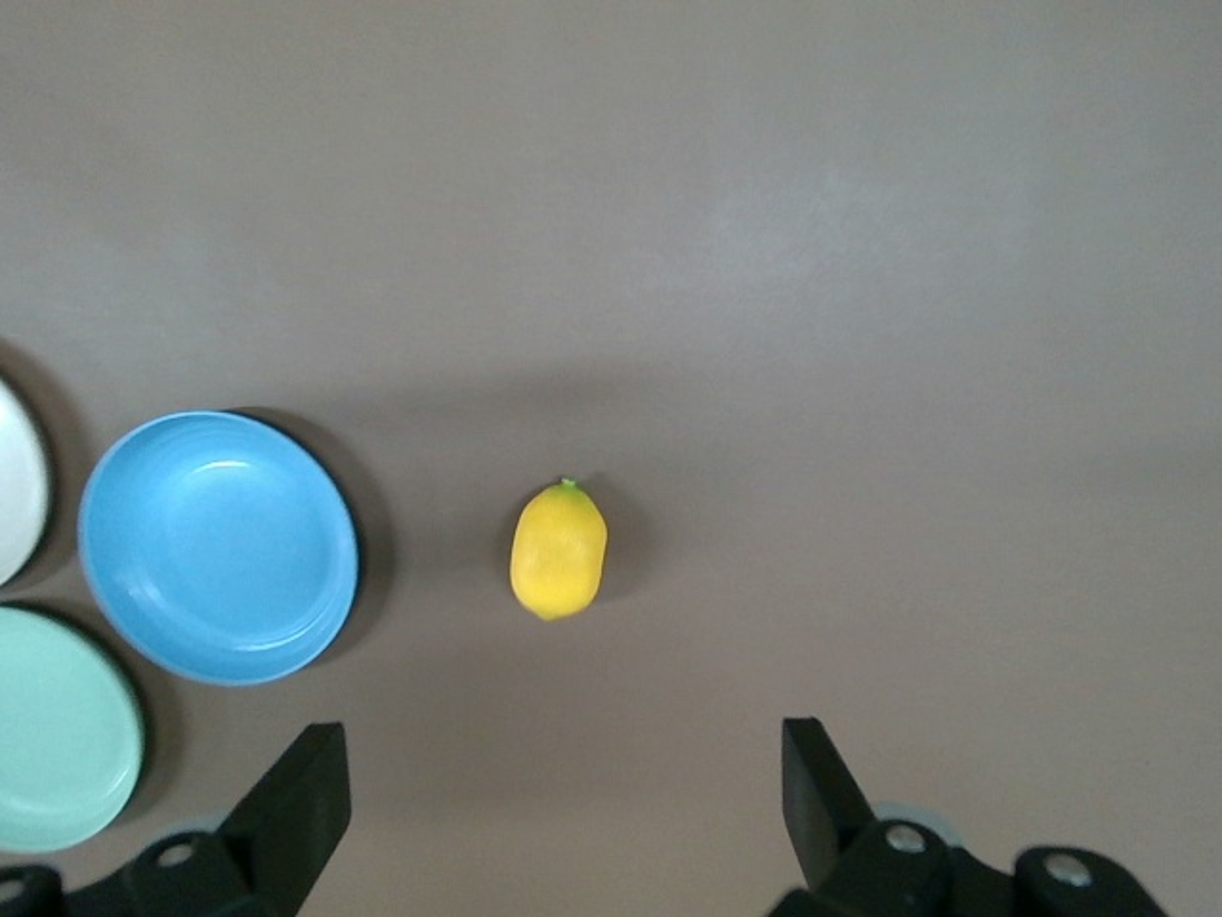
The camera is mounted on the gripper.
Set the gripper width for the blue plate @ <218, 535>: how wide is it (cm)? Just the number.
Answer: 20.0
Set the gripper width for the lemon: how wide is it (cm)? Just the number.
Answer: 5.7
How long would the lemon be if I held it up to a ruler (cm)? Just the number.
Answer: 9.2
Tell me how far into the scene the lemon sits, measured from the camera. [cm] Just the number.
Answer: 46.3
